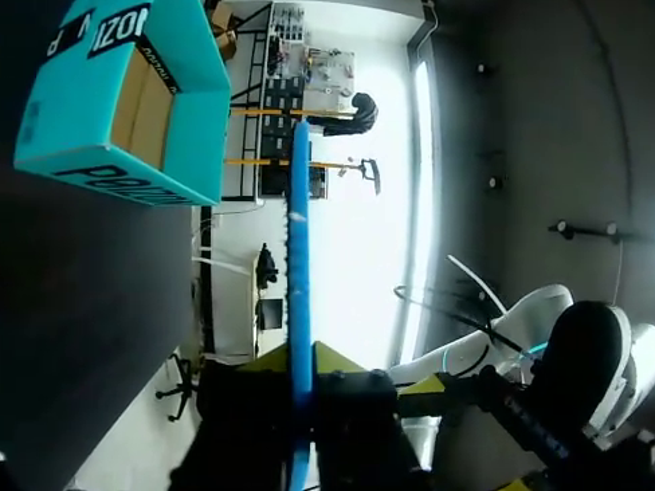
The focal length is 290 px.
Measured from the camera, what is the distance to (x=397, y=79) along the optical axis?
307.4 centimetres

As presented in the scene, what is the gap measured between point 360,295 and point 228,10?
340.8cm

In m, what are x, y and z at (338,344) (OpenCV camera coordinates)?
(0.149, 1.159, 3.196)

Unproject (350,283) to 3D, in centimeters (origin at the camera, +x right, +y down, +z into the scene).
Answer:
(26.6, 42.6, 314.6)

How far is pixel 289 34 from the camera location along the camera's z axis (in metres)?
2.546

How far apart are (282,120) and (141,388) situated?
101.81 inches

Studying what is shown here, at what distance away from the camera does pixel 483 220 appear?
309.6 cm

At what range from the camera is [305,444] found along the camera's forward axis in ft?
0.234

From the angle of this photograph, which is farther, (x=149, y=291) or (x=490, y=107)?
(x=490, y=107)

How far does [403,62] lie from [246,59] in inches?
78.82

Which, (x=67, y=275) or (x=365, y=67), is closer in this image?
(x=67, y=275)

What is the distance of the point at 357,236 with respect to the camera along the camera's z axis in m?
3.107

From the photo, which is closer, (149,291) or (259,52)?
(149,291)

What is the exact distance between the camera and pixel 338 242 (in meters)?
3.073

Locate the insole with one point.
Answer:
(297, 250)

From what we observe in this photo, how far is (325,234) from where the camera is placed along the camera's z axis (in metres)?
3.037

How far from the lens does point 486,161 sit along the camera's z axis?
9.661 feet

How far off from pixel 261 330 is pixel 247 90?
101.74 inches
